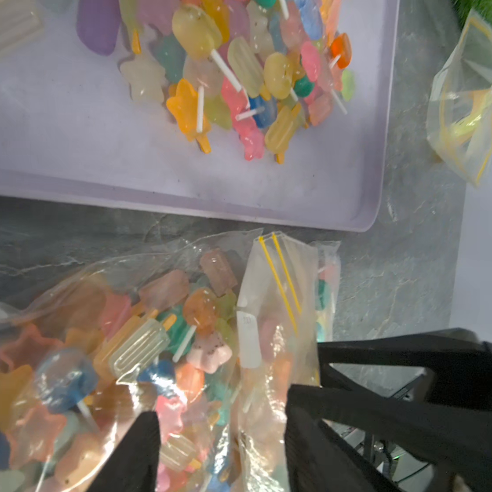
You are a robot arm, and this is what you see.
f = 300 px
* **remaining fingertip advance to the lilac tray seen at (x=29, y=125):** 57mm
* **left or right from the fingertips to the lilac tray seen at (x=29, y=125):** left
